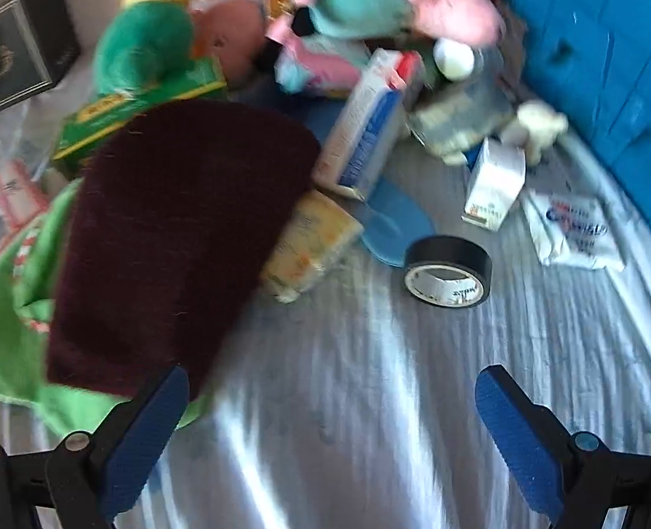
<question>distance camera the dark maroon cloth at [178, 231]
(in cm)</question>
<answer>Approximately 16.9 cm.</answer>
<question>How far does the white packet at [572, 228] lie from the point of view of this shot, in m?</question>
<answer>Roughly 0.229 m.</answer>
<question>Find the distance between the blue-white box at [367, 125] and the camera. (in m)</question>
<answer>That's 0.249 m.</answer>
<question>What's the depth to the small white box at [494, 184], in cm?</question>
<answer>Looks like 21.8 cm.</answer>
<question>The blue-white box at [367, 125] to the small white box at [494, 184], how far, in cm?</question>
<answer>approx 10.0 cm</answer>
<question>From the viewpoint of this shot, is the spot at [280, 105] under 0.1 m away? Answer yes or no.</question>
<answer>No.</answer>
